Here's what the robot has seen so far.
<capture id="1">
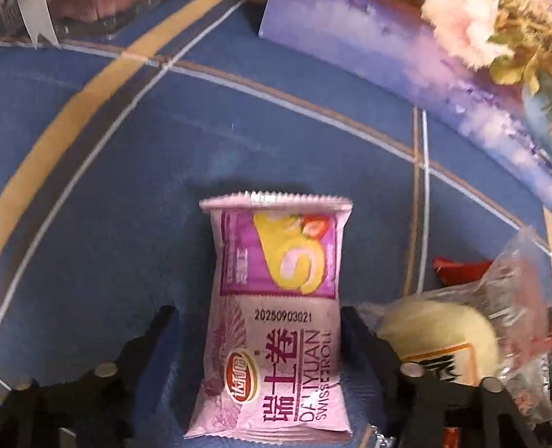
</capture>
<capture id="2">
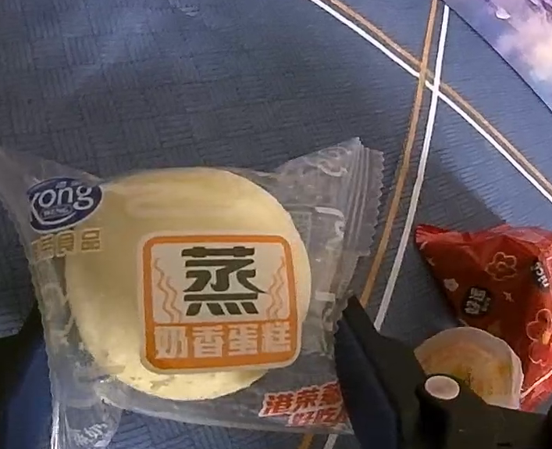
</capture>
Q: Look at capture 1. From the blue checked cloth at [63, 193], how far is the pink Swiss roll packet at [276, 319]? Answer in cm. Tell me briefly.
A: Close to 12.6 cm.
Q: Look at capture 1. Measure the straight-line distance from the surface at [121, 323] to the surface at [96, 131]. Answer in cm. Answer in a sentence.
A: That's roughly 11.2 cm.
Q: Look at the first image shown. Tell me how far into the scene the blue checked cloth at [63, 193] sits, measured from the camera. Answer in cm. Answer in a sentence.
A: It's about 12.7 cm away.
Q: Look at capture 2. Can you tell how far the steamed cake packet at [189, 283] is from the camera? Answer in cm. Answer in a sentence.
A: Its depth is about 9.1 cm.
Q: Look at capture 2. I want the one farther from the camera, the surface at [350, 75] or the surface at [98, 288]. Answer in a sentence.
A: The farther one is the surface at [350, 75].
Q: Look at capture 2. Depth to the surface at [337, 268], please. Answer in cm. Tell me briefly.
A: 10.8 cm from the camera.
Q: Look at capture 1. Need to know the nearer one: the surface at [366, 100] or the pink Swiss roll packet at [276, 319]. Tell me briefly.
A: Closer: the pink Swiss roll packet at [276, 319]
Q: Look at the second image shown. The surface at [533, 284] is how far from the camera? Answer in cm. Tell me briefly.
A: Estimated at 15.4 cm.
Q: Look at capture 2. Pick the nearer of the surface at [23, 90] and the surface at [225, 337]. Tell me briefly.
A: the surface at [225, 337]
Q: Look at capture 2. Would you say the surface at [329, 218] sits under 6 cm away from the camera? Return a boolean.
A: false
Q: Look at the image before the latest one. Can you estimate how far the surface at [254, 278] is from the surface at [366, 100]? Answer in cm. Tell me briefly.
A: roughly 17.8 cm
